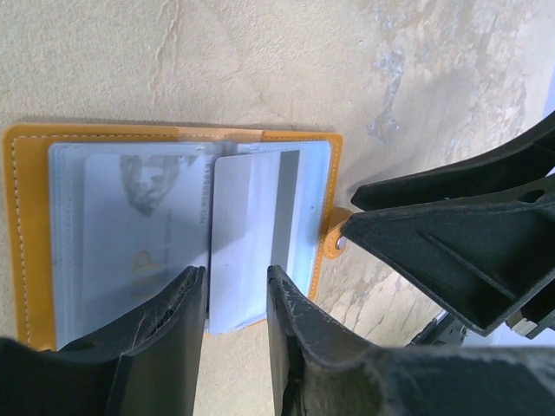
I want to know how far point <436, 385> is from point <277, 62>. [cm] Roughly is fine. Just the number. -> 16
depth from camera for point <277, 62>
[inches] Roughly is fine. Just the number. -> 7
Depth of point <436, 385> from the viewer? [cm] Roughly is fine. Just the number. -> 3
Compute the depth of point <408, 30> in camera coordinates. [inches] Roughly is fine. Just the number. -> 9
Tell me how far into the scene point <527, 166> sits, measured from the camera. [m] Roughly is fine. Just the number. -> 0.20
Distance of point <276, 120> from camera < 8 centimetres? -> no
